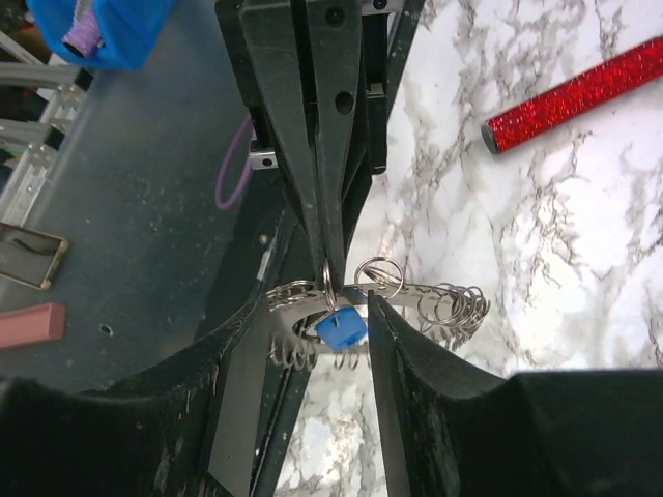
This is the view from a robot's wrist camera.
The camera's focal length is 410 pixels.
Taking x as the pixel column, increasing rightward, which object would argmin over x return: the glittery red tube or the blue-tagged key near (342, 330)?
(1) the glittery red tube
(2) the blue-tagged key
(2) the blue-tagged key

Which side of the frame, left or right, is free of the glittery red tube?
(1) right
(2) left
(2) left

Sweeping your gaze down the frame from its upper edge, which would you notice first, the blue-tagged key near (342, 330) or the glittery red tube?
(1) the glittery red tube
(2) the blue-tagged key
(1) the glittery red tube

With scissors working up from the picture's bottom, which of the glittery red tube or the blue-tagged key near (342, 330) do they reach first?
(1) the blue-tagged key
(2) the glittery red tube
(1) the blue-tagged key

